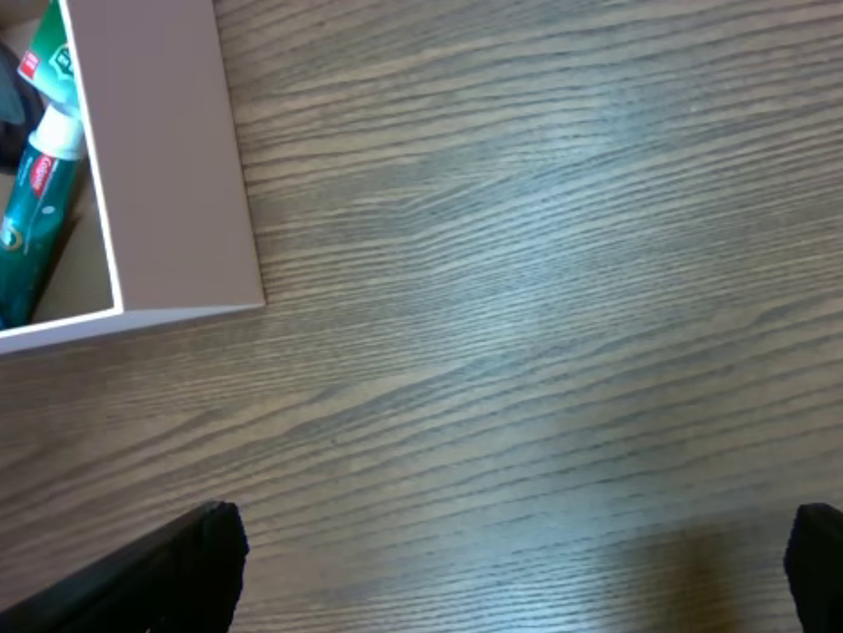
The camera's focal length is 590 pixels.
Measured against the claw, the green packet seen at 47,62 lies left.
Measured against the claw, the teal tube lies left.
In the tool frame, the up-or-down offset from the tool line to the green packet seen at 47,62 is 6.9 cm up.
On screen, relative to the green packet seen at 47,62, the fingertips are lower.
